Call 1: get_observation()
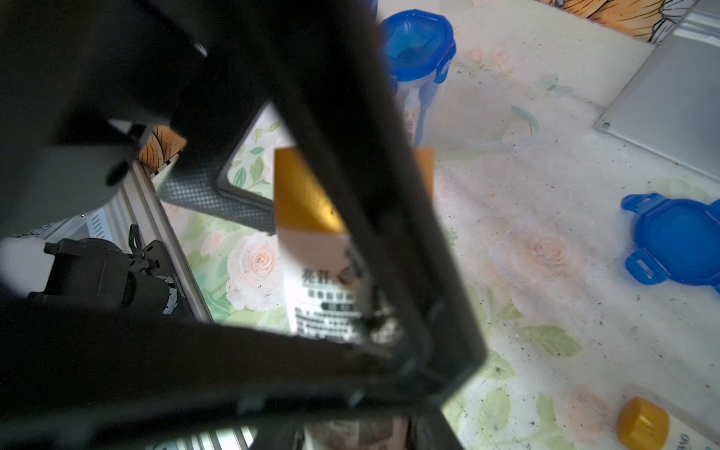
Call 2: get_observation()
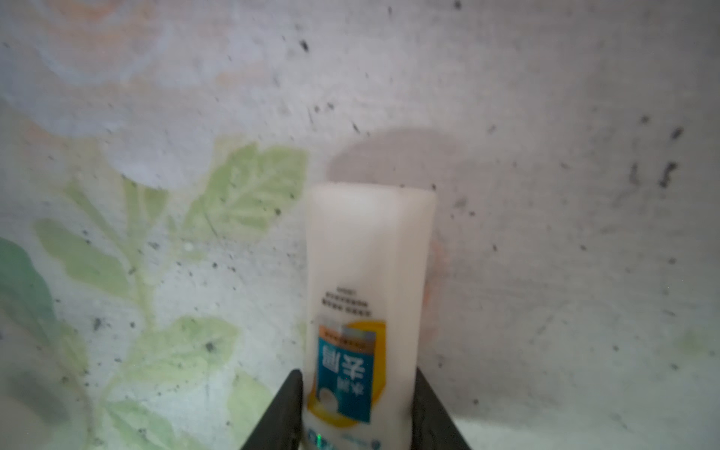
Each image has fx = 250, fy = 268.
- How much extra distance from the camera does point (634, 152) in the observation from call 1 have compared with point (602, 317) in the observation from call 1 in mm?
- Estimated 45 mm.
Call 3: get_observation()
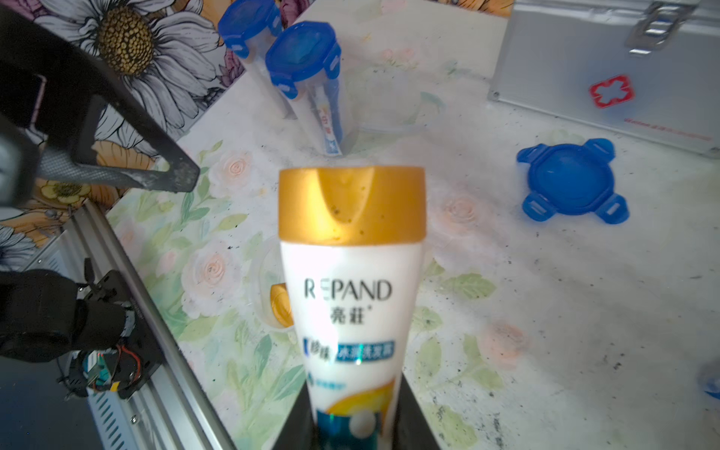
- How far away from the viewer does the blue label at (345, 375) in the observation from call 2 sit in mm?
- Its depth is about 72 mm.
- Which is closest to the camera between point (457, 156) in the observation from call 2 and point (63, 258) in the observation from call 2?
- Point (457, 156) in the observation from call 2 sits closer.
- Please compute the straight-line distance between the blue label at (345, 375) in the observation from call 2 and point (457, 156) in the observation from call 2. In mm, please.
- Roughly 76 mm in a straight line.
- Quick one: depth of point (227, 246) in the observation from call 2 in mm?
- Estimated at 102 mm.
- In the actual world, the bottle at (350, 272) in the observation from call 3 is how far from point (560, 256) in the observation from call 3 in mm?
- About 321 mm, straight-line.
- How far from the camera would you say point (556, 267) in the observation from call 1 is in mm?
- 286 mm.
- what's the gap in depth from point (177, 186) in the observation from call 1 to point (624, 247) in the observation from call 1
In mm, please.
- It's 183 mm farther away.
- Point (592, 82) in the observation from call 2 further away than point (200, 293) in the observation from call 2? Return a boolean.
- False
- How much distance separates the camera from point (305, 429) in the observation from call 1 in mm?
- Close to 68 mm.
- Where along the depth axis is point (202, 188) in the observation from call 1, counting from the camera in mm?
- The camera is 95 mm from point (202, 188) in the observation from call 1.
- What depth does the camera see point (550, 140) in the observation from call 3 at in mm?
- 331 mm or so.
